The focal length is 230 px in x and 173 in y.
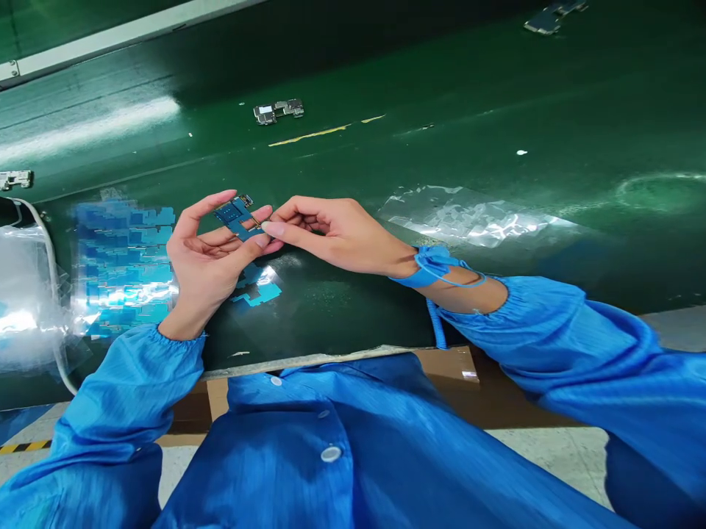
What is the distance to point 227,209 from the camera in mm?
176

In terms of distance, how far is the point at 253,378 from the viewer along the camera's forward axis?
0.36 meters

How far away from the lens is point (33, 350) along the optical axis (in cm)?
18.0

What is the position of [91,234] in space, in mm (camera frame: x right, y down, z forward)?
(-357, -58, 215)

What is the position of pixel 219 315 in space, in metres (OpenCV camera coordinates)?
(-0.169, 0.091, 0.267)

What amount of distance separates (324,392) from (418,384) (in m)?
0.17

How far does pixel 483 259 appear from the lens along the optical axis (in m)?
0.36

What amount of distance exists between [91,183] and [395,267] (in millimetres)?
438

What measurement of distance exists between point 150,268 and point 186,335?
143mm

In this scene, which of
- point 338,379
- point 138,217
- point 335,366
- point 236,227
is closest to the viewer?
point 236,227

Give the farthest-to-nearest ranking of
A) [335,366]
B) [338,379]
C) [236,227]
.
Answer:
[335,366], [338,379], [236,227]

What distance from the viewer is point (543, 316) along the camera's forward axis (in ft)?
0.92

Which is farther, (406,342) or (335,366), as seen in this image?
(335,366)

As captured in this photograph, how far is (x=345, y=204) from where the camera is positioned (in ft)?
0.67

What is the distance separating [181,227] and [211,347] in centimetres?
21.9

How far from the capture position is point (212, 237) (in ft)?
0.64

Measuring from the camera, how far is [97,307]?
0.21 metres

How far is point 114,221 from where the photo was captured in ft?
0.74

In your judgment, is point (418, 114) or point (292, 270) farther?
point (418, 114)

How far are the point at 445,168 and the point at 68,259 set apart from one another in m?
0.54

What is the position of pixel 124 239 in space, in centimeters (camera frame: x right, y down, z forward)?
(-30.6, -4.8, 23.0)

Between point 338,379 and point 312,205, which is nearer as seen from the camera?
point 312,205

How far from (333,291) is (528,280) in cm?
18.2
